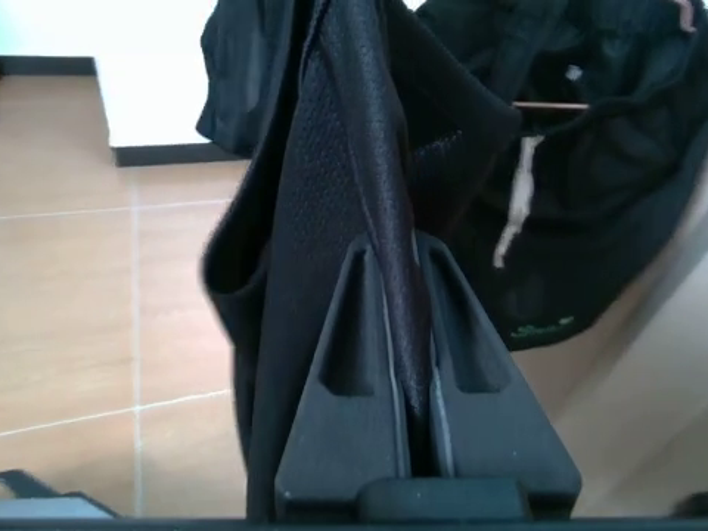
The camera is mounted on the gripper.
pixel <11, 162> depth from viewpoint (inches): 61.6
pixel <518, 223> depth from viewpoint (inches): 20.9
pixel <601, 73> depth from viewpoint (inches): 19.6
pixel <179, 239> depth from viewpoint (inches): 57.8
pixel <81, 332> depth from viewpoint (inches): 47.4
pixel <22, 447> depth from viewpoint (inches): 39.4
